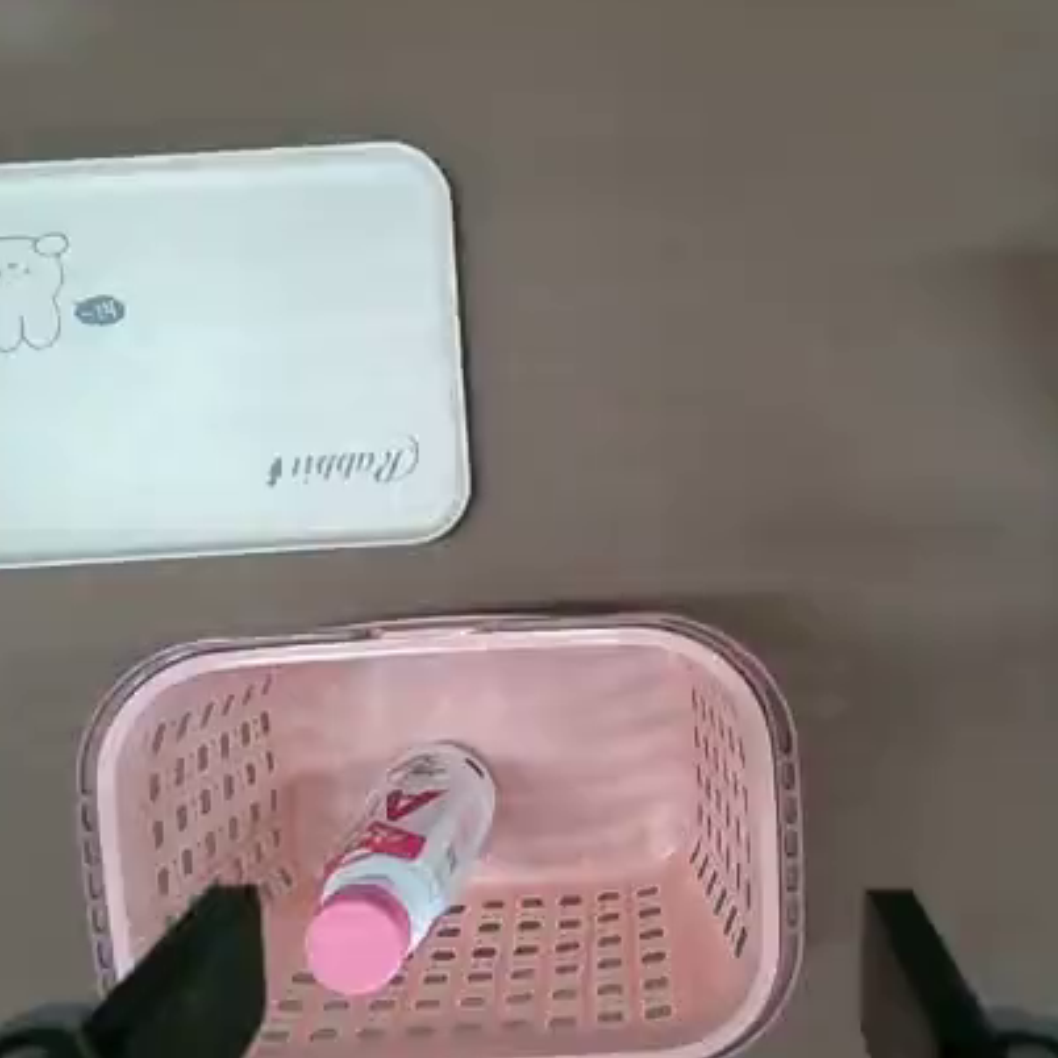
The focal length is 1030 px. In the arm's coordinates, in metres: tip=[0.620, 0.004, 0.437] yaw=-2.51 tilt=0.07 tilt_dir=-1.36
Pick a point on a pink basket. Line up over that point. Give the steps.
Pink basket: at (622, 938)
Going straight down, the gripper lands at: (600, 613)
Offset right in the picture ≈ 0.011 m
Offset up in the picture ≈ -0.164 m
Picture right, in the arm's axes = (cos(yaw), sin(yaw)) = (cos(-2.51), sin(-2.51)) = (-0.807, -0.590)
Picture up, in the arm's axes = (-sin(yaw), cos(yaw)) = (0.590, -0.807)
Move = offset right × picture right + offset up × picture up = 0.011 × (-0.807, -0.590) + (-0.164) × (0.590, -0.807) = (-0.106, 0.126) m
Goal = tip + move = (0.620, 0.004) + (-0.106, 0.126) = (0.514, 0.130) m
Distance to move = √((-0.106)² + 0.126²) = 0.165 m
Lined up before the move (within 0.02 m)? 0.165 ≥ 0.02, so no
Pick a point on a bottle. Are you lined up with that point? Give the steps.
Bottle: at (398, 872)
Going straight down, the gripper lands at: (600, 613)
Offset right in the picture ≈ -0.083 m
Offset up in the picture ≈ -0.089 m
Picture right, in the arm's axes = (cos(yaw), sin(yaw)) = (cos(-2.51), sin(-2.51)) = (-0.807, -0.590)
Picture up, in the arm's axes = (-sin(yaw), cos(yaw)) = (0.590, -0.807)
Move = offset right × picture right + offset up × picture up = -0.083 × (-0.807, -0.590) + (-0.089) × (0.590, -0.807) = (0.014, 0.121) m
Goal = tip + move = (0.620, 0.004) + (0.014, 0.121) = (0.634, 0.125) m
Distance to move = √(0.014² + 0.121²) = 0.122 m
Lined up (within 0.02 m)? 0.122 ≥ 0.02, so no
